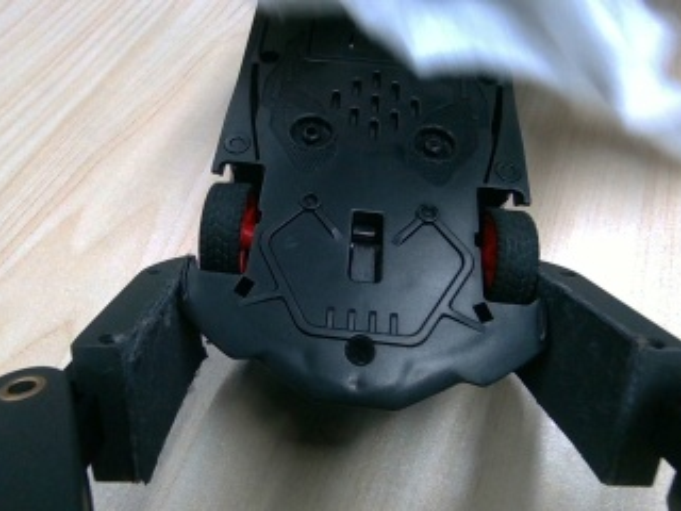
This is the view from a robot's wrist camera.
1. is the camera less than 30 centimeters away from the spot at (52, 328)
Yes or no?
yes
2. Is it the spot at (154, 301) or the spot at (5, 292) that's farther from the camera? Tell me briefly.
The farther one is the spot at (5, 292).
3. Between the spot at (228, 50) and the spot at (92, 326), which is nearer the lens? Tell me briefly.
The spot at (92, 326) is in front.
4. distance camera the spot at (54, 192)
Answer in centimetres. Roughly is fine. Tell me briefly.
I'd estimate 14 centimeters.
